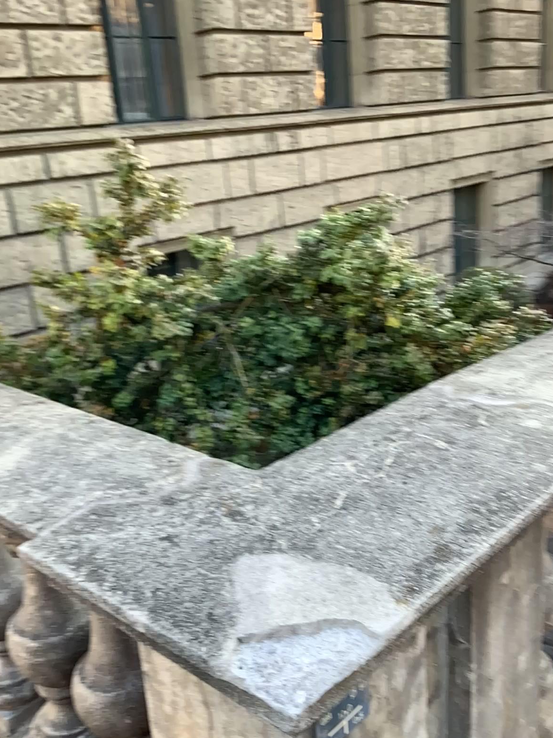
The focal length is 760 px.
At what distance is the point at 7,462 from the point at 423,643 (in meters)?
0.78

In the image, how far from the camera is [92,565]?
1017 millimetres

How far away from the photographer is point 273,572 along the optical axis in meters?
0.94

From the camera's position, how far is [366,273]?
2.69m

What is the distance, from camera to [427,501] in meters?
1.11

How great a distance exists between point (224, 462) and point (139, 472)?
16cm

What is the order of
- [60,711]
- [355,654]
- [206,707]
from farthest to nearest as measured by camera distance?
1. [60,711]
2. [206,707]
3. [355,654]

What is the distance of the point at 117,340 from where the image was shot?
9.21 feet

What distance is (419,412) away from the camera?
1.44 m

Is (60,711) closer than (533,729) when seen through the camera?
No

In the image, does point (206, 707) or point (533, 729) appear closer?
point (206, 707)

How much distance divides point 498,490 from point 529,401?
38 cm

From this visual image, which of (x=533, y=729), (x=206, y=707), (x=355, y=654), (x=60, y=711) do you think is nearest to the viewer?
(x=355, y=654)

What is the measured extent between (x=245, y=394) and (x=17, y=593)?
1.19m

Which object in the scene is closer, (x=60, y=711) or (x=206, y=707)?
(x=206, y=707)

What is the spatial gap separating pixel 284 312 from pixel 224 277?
0.28 meters

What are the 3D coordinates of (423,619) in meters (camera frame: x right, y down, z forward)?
(0.20, 0.35, 1.05)

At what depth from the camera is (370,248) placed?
2.66 meters

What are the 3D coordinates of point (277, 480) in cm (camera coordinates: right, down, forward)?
(0, 18, 120)

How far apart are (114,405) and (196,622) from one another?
1.96m

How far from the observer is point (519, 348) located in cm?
186

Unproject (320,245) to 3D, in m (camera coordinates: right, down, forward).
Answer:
(0.16, -0.45, 2.78)

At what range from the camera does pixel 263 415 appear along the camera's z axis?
283 cm
